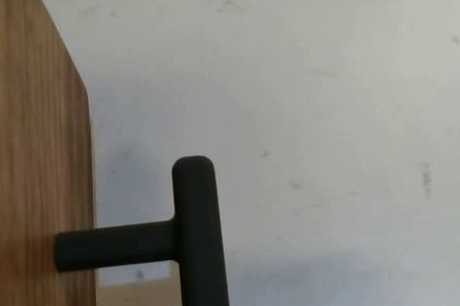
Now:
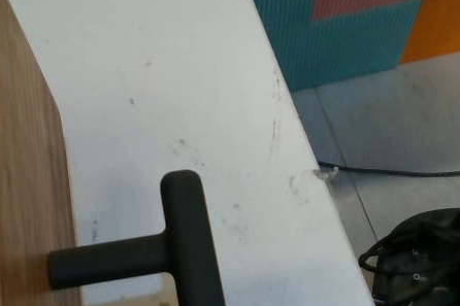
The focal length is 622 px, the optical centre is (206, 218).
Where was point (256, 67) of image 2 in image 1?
out of view
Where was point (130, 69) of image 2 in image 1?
[445, 5]
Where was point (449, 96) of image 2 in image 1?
out of view
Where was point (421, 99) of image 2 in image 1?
out of view
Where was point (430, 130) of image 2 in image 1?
out of view
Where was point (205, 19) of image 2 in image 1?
out of view
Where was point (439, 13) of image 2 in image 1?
out of view
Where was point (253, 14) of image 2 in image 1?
out of view
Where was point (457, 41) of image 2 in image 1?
out of view
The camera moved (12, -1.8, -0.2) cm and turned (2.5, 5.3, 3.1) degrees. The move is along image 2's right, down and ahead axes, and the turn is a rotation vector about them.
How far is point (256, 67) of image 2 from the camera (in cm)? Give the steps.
Same point in image 1: out of view, so can't triangulate
Depth: about 31.7 cm
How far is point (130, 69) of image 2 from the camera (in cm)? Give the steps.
Same point in image 1: (445, 5)
Lens distortion: small
Without the rotation = (445, 5) rotated by (-2.5, -5.3, -3.1) degrees = (368, 30)
Parallax in x = 368 - 130 = 238 px
Pixels from centre = 368 - 206 = 162 px
Depth = (focal length * move right - pixels from centre * move ahead) / parallax = (622 * 12 - 162 * (-0.2)) / 238 = (7464 - (-32.4)) / 238 = 7496.4 / 238 = 31.5 cm
